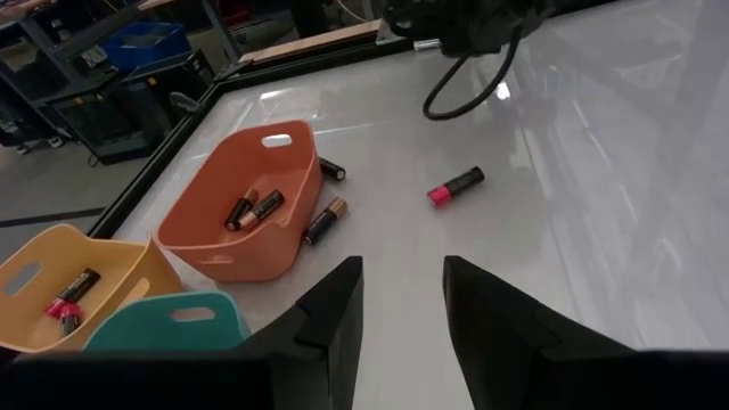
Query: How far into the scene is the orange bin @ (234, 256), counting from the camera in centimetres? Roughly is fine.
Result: 27 centimeters.
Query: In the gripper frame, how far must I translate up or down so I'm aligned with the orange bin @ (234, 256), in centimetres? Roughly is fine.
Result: Down: 7 centimeters.
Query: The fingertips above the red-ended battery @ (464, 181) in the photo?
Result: No.
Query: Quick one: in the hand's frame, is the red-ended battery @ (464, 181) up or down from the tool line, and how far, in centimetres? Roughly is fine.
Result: Down: 3 centimeters.
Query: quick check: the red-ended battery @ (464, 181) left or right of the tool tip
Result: Right.
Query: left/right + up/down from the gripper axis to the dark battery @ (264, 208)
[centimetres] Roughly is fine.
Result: Left: 11 centimeters, down: 7 centimeters.
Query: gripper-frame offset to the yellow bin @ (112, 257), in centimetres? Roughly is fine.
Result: Left: 26 centimeters, down: 11 centimeters, forward: 22 centimeters.
